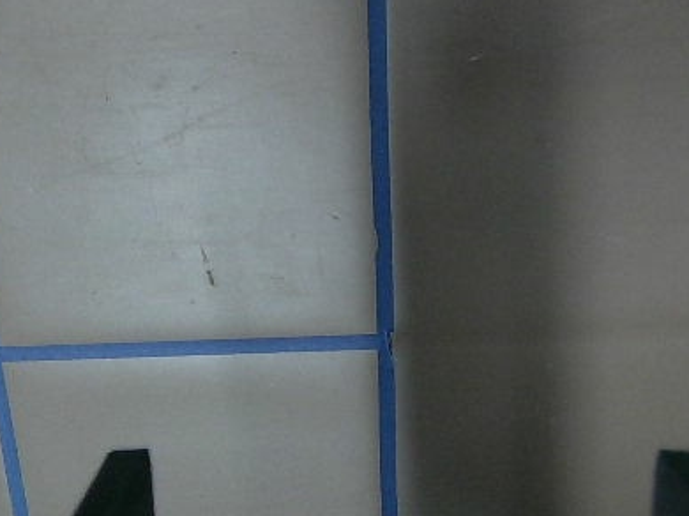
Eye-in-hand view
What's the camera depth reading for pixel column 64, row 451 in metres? 0.514 m
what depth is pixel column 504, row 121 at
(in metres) 0.447 m
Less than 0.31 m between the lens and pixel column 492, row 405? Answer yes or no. No
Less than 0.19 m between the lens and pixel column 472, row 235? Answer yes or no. No
